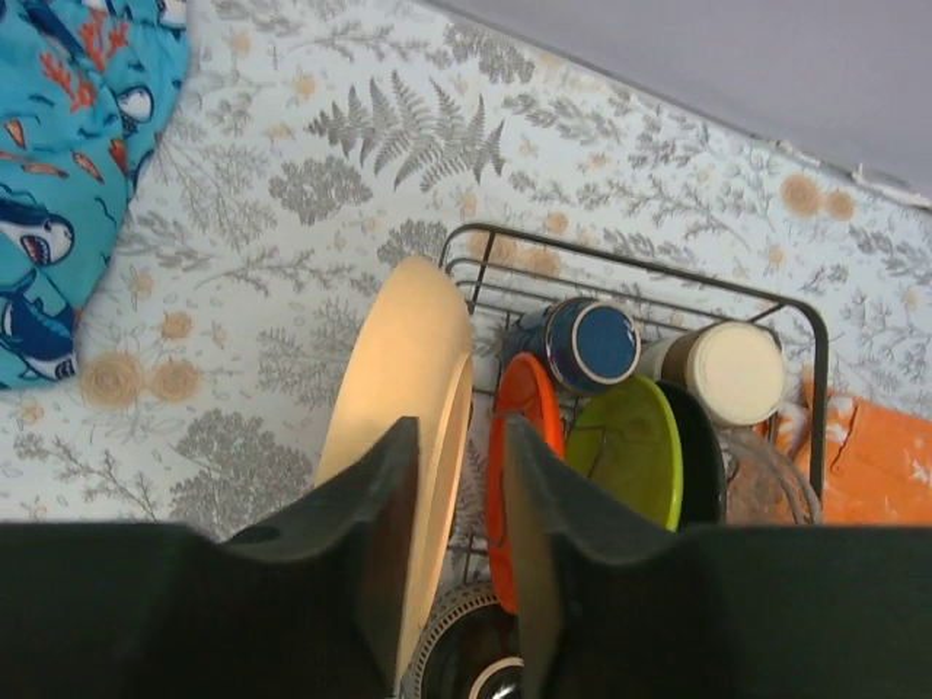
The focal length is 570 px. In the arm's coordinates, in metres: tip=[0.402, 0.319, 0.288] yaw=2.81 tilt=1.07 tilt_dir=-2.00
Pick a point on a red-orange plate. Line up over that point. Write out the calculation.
Red-orange plate: pixel (526, 392)
Where the gripper would land: (438, 437)
Error right in the image ≈ 0.064 m
Error up in the image ≈ 0.032 m
Image right, in the arm's axes = (cos(yaw), sin(yaw)) = (cos(2.81), sin(2.81)) = (-0.946, 0.326)
Image up, in the arm's axes = (-sin(yaw), cos(yaw)) = (-0.326, -0.946)
Move = error right × image right + error up × image up = 0.064 × (-0.946, 0.326) + 0.032 × (-0.326, -0.946) = (-0.071, -0.009) m
New position = tip + move = (0.402, 0.319) + (-0.071, -0.009) = (0.331, 0.310) m
Distance to move = √((-0.071)² + (-0.009)²) = 0.072 m
Lined up already (within 0.02 m)? 0.072 ≥ 0.02, so no
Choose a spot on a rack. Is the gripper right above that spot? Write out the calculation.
Rack: pixel (510, 273)
Where the gripper would land: (438, 437)
Error right in the image ≈ 0.081 m
Error up in the image ≈ 0.138 m
Image right, in the arm's axes = (cos(yaw), sin(yaw)) = (cos(2.81), sin(2.81)) = (-0.946, 0.326)
Image up, in the arm's axes = (-sin(yaw), cos(yaw)) = (-0.326, -0.946)
Move = error right × image right + error up × image up = 0.081 × (-0.946, 0.326) + 0.138 × (-0.326, -0.946) = (-0.122, -0.104) m
New position = tip + move = (0.402, 0.319) + (-0.122, -0.104) = (0.280, 0.215) m
Distance to move = √((-0.122)² + (-0.104)²) = 0.160 m
Lined up (within 0.02 m)? 0.160 ≥ 0.02, so no
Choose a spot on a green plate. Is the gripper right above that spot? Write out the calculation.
Green plate: pixel (622, 444)
Where the gripper would land: (438, 437)
Error right in the image ≈ 0.124 m
Error up in the image ≈ 0.002 m
Image right, in the arm's axes = (cos(yaw), sin(yaw)) = (cos(2.81), sin(2.81)) = (-0.946, 0.326)
Image up, in the arm's axes = (-sin(yaw), cos(yaw)) = (-0.326, -0.946)
Move = error right × image right + error up × image up = 0.124 × (-0.946, 0.326) + 0.002 × (-0.326, -0.946) = (-0.118, 0.039) m
New position = tip + move = (0.402, 0.319) + (-0.118, 0.039) = (0.284, 0.358) m
Distance to move = √((-0.118)² + 0.039²) = 0.124 m
Lined up (within 0.02 m)? 0.124 ≥ 0.02, so no
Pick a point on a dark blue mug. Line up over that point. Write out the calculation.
Dark blue mug: pixel (584, 341)
Where the gripper would land: (438, 437)
Error right in the image ≈ 0.099 m
Error up in the image ≈ 0.062 m
Image right, in the arm's axes = (cos(yaw), sin(yaw)) = (cos(2.81), sin(2.81)) = (-0.946, 0.326)
Image up, in the arm's axes = (-sin(yaw), cos(yaw)) = (-0.326, -0.946)
Move = error right × image right + error up × image up = 0.099 × (-0.946, 0.326) + 0.062 × (-0.326, -0.946) = (-0.114, -0.026) m
New position = tip + move = (0.402, 0.319) + (-0.114, -0.026) = (0.288, 0.293) m
Distance to move = √((-0.114)² + (-0.026)²) = 0.117 m
Lined up already (within 0.02 m)? 0.117 ≥ 0.02, so no
